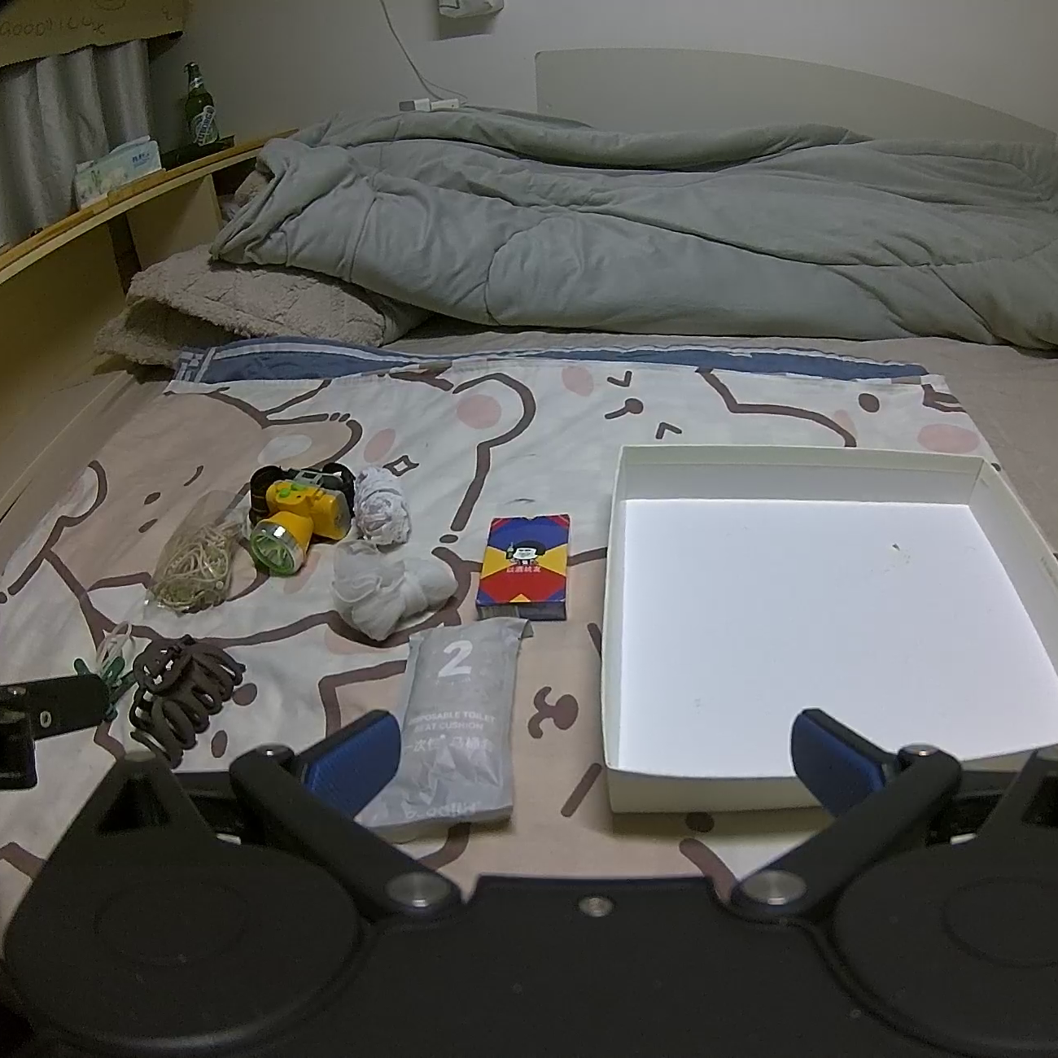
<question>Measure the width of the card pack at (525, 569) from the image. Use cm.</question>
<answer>6.0</answer>
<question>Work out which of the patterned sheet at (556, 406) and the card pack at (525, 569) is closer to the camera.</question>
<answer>card pack</answer>
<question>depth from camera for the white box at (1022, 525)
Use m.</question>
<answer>0.388</answer>
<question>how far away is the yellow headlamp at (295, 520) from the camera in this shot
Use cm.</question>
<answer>44.6</answer>
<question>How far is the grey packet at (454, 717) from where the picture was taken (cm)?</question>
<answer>31.5</answer>
